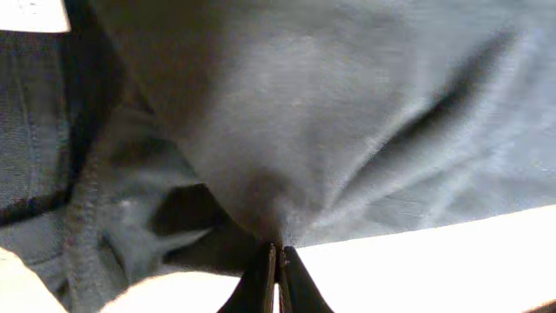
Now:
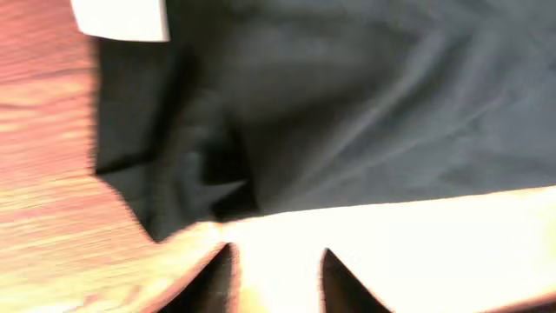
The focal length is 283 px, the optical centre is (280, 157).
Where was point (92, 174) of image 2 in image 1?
out of view
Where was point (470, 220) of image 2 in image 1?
[467, 246]
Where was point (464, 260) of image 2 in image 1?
[456, 286]
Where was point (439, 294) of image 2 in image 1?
out of view
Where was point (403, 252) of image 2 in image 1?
[395, 285]
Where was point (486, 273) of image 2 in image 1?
[476, 296]
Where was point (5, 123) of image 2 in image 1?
out of view
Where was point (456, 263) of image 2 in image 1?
[448, 289]
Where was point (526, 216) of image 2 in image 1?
[520, 238]
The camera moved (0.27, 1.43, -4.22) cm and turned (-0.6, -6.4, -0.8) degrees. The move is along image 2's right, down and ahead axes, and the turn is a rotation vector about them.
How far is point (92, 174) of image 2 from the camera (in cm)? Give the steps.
Match in image 1: out of view, so can't triangulate
Estimated depth ≈ 16.2 cm
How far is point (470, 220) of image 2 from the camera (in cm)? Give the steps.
Match in image 1: (467, 246)
Lens distortion: small
Corrected for the turn = (467, 246) rotated by (0.6, 6.4, 0.8) degrees = (514, 253)
Parallax in x = 514 − 470 = 44 px
Pixels from centre = 514 − 280 = 234 px
Depth = (focal length × move right − pixels from centre × move ahead) / parallax = (283 × 0.27 − 234 × (-4.22)) / 44 = (76.41 − (-987.48)) / 44 = 1063.89 / 44 = 24.2 cm
